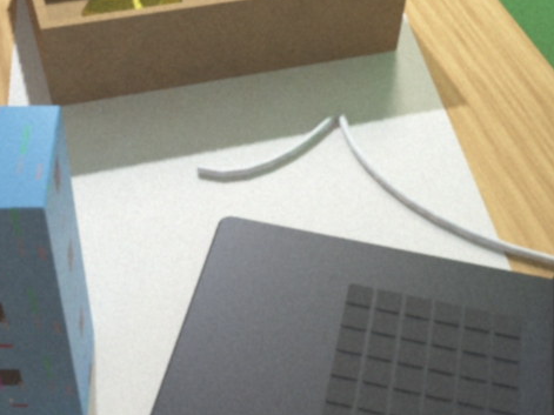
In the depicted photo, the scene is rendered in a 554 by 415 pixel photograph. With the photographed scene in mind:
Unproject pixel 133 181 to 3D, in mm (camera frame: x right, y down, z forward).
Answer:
(-106, -19, 664)

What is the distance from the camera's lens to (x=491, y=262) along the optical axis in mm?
630

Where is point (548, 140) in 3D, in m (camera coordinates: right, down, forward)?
(0.215, -0.053, 0.725)

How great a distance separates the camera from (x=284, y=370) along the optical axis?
21.36 inches

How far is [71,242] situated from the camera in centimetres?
46.4

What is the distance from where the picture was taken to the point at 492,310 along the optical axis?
0.585 m

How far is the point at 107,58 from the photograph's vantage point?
701 millimetres

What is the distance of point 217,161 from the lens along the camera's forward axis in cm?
68.5

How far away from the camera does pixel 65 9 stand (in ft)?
2.646

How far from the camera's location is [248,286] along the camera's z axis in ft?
1.924

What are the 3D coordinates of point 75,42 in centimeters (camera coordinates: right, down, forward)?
(-15.3, -12.5, 68.2)

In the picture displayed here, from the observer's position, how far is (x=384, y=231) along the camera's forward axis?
645 mm
